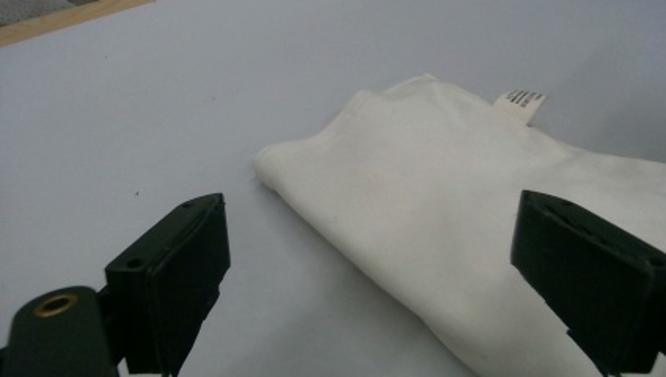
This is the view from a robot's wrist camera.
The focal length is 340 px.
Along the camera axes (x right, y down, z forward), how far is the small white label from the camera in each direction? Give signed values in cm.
10.2, -4.7, 18.7
